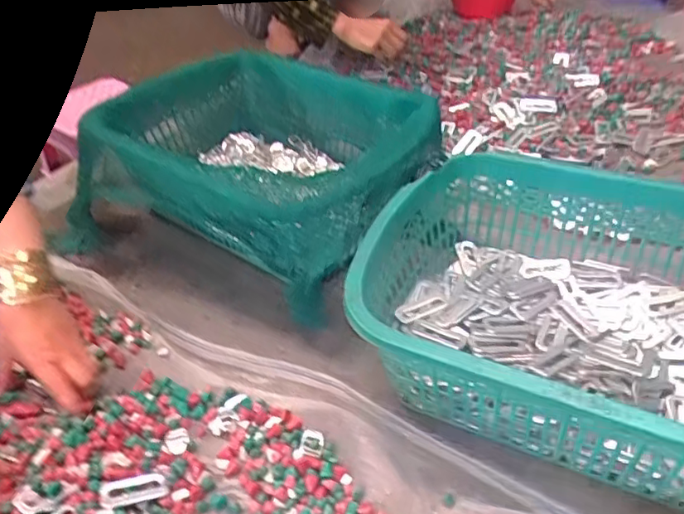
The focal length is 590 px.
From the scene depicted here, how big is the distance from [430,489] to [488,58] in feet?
2.86

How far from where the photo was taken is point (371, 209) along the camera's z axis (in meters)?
0.73

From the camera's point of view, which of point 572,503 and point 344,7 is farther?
point 344,7

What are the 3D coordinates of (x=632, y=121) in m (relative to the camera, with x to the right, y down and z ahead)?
(0.562, -0.262, 1.136)

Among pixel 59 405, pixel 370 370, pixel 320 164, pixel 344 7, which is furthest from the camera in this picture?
pixel 344 7

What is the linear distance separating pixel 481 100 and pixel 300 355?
639mm

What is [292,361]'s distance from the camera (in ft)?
2.20

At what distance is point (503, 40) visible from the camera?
1.12m

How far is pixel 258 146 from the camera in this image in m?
0.94

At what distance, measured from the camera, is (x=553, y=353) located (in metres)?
0.61

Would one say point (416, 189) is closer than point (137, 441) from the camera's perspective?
No

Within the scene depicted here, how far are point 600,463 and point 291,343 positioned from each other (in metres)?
0.35

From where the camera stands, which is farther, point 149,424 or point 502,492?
point 149,424

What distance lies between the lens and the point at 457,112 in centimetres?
105.7

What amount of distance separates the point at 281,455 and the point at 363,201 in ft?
0.98

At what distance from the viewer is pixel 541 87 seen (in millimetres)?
1108

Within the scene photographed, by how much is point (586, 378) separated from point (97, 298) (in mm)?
578

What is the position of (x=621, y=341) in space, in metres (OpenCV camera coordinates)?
(0.302, 0.091, 0.634)

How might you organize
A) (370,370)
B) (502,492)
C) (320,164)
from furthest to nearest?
(320,164) > (370,370) > (502,492)

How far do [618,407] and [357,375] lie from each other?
30.8cm

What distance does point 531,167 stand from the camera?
2.371ft

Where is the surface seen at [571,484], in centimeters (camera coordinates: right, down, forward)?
(22.3, 22.1, 57.0)

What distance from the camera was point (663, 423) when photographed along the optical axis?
429 millimetres
